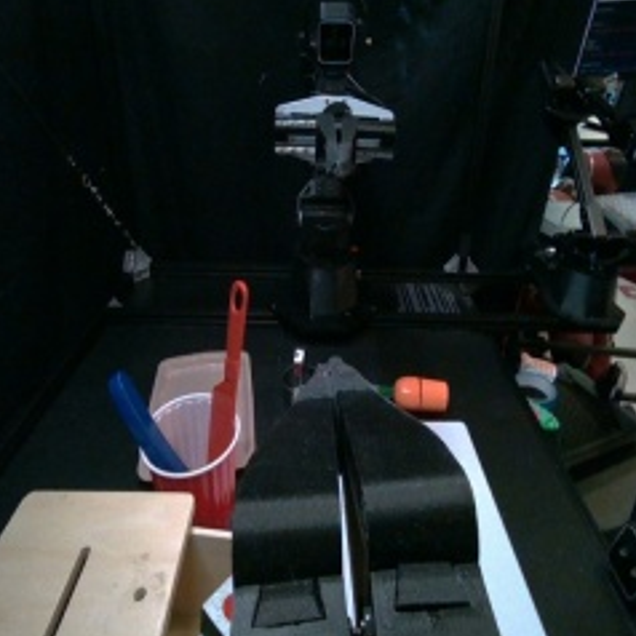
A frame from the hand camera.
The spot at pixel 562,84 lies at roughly sixty-four centimetres from the camera.
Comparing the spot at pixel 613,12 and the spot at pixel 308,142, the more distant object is the spot at pixel 613,12.
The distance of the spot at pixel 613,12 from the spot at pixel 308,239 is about sixty-five centimetres.
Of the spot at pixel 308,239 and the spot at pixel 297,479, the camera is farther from the spot at pixel 308,239.
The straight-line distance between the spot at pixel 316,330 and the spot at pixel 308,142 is twenty-four centimetres.
